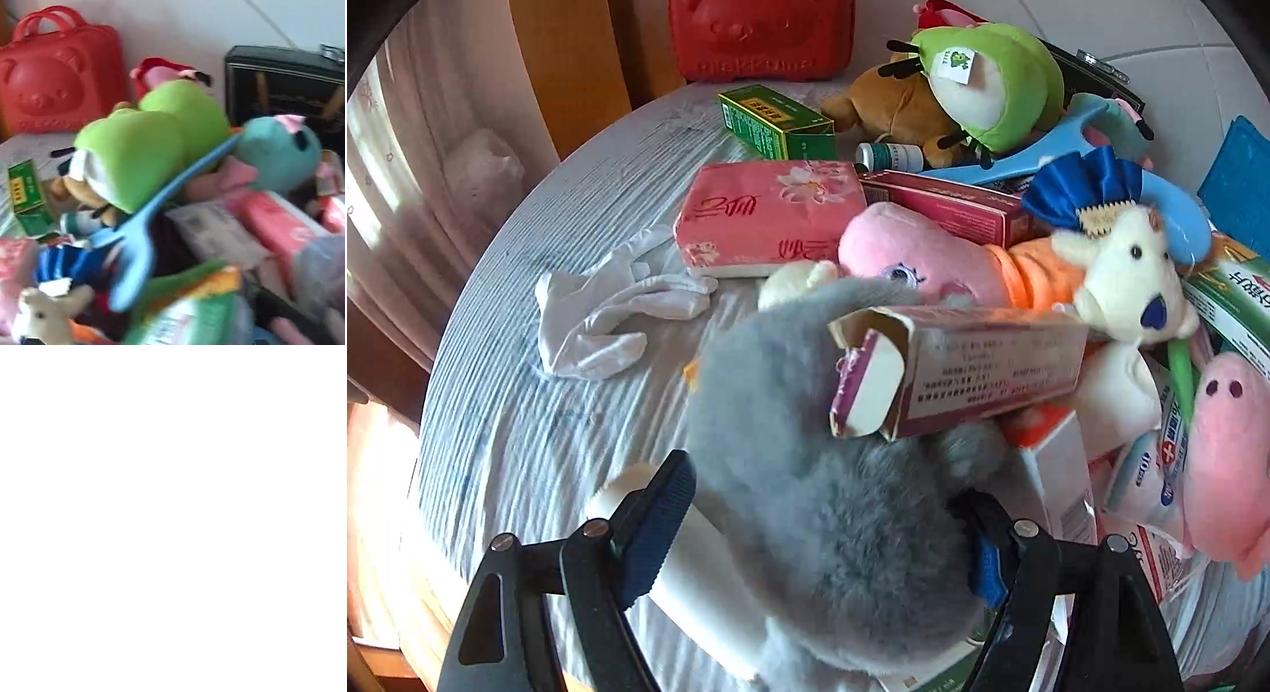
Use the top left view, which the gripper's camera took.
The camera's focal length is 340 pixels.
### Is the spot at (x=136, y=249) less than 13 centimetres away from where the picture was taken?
No.

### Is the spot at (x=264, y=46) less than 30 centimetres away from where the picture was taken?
No.

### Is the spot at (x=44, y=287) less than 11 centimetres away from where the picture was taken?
No.

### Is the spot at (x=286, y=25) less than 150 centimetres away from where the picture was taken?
Yes.

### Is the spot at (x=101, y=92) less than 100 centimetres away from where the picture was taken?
Yes.

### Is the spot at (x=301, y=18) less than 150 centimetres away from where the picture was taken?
Yes.

